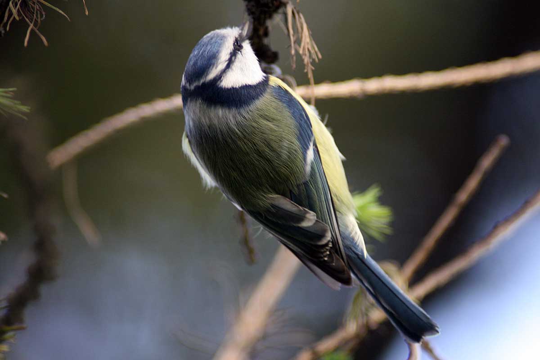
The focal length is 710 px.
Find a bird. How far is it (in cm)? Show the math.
Position in the image: (281, 168)
Edge pixels: (192, 51), (412, 341)
Apparent size = √((412 − 192)² + (341 − 51)²) = 364 px
True size ≈ 11.3 cm
Distance = focal length × true size / apparent size = 710 × 11.3 / 364 = 22.0 cm
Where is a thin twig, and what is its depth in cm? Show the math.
Position in the image: (455, 207)
Edge pixels: (403, 278), (506, 136)
Apparent size = √((506 − 403)² + (278 − 136)²) = 175 px
True size ≈ 5.5 cm
Distance = focal length × true size / apparent size = 710 × 5.5 / 175 = 22.3 cm
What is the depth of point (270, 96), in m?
0.225
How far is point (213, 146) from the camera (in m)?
0.221
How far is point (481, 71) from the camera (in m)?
0.223
